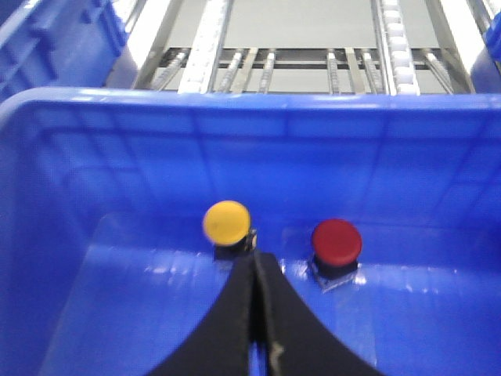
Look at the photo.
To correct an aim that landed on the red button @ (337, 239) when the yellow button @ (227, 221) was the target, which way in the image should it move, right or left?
left

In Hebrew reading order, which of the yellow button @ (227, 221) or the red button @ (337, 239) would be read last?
the yellow button

